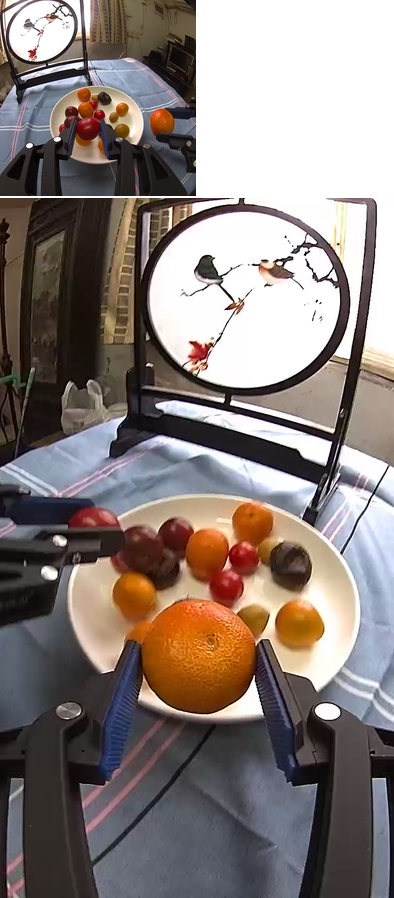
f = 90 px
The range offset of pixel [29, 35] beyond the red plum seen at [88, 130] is 11.5 cm.
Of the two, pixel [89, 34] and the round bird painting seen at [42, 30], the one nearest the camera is the round bird painting seen at [42, 30].
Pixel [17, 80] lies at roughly 30.2 cm from the camera.
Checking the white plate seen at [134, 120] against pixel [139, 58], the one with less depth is the white plate seen at [134, 120].
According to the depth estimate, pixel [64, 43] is 31.1 cm from the camera.
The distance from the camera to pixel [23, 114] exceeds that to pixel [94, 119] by 14.1 cm.
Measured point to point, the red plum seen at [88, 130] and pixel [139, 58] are 138.4 cm apart.
